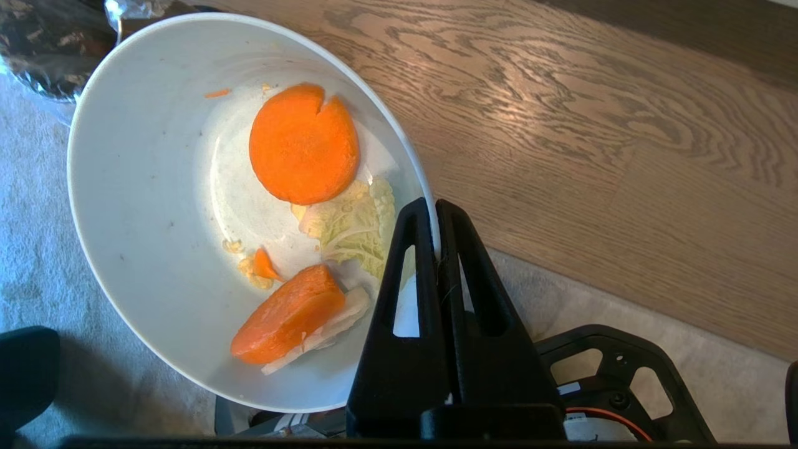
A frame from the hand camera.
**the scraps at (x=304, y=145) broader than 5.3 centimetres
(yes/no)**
No

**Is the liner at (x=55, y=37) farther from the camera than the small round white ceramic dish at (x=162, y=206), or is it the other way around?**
liner

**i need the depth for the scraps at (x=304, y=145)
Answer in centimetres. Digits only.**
14.2

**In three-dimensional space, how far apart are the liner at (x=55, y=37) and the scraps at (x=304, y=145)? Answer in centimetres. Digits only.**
67.0

